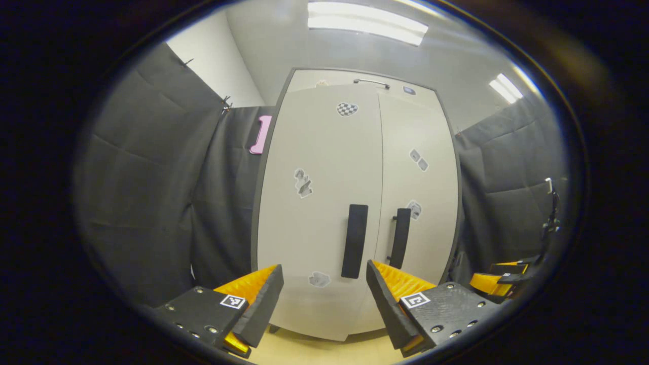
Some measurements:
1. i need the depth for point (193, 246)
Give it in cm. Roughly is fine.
Depth: 72 cm.
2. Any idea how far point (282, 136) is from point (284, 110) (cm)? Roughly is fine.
Straight line: 10 cm.
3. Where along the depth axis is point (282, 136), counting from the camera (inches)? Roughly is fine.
14 in from the camera.
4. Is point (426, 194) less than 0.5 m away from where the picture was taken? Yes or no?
yes
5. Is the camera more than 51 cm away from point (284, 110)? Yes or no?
no
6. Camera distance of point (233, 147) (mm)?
Its depth is about 937 mm.
